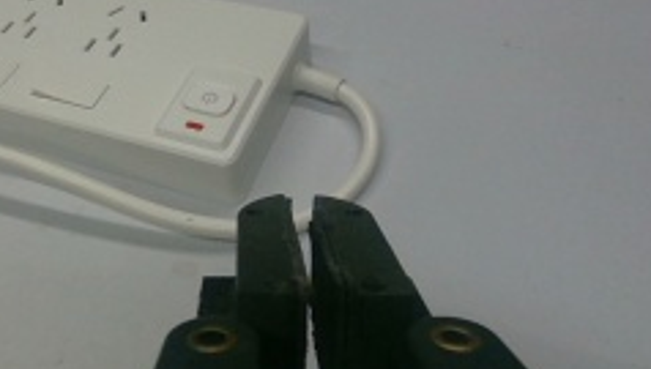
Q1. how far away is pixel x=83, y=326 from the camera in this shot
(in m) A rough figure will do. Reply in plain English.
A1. 0.19m, roughly.

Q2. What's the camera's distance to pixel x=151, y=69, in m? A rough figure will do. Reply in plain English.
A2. Close to 0.23m.

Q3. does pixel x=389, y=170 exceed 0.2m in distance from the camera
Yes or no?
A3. yes

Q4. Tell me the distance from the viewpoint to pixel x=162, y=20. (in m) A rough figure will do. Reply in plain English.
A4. Around 0.25m.

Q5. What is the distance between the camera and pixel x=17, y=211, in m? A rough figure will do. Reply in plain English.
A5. Estimated at 0.22m.

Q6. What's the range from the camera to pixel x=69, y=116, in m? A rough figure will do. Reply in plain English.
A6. Maybe 0.22m.

